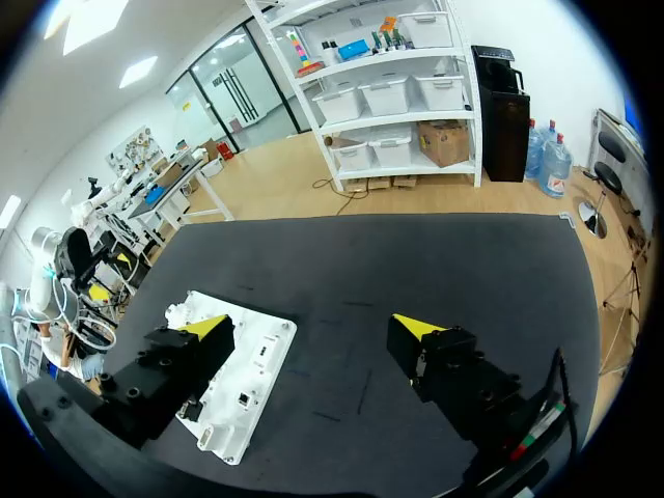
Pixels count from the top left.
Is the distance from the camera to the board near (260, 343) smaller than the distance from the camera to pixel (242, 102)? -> yes
